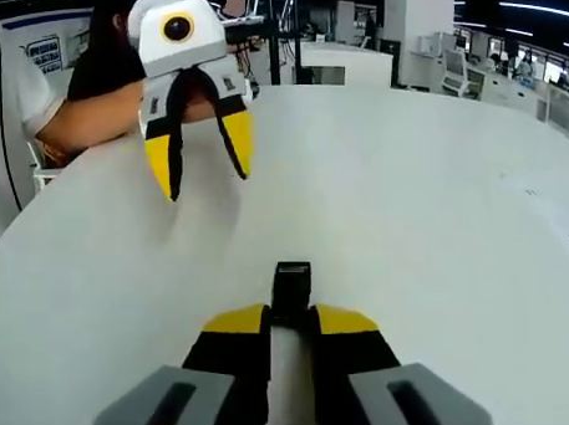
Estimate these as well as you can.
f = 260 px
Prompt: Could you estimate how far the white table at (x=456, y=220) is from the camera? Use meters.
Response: Around 0.184 m.

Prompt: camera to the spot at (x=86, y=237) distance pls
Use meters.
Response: Around 0.181 m.

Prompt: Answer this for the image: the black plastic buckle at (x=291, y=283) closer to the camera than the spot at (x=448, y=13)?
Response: Yes.

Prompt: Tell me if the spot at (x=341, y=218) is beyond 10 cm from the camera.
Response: Yes.

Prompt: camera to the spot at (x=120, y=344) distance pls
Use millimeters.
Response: Around 114 mm.

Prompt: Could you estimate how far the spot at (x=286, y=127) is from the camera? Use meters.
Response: Around 0.350 m.

